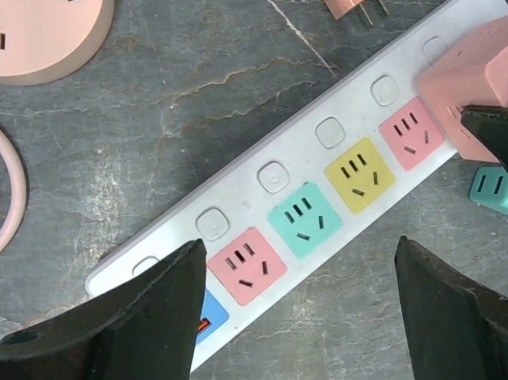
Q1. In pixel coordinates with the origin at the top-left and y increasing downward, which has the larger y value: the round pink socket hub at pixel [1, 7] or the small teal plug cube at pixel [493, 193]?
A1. the small teal plug cube

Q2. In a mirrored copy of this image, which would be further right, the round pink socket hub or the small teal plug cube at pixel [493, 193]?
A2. the round pink socket hub

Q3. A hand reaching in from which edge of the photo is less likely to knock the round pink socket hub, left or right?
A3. right

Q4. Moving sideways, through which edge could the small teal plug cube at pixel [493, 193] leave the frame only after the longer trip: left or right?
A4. left

